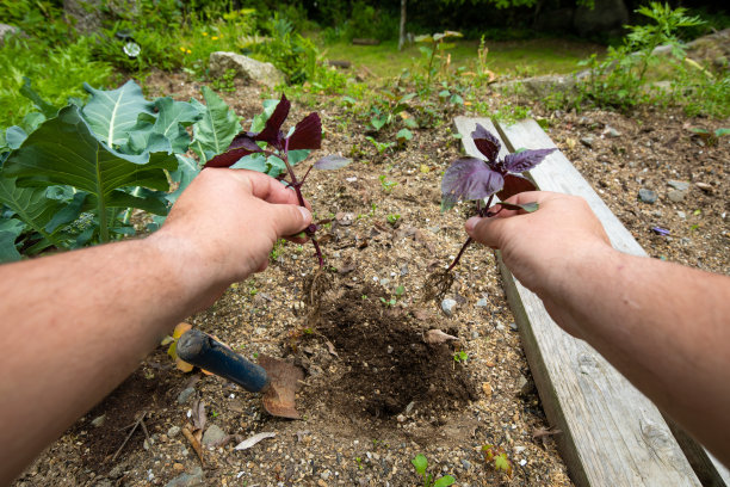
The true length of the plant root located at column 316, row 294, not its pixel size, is 7.6 centimeters.
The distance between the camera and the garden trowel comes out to 56.1 centimeters.
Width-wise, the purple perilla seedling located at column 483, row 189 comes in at 9.7 centimeters.
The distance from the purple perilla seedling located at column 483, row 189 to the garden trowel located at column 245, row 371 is 34.7 centimeters.
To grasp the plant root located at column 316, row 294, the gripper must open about 2.5 centimeters.
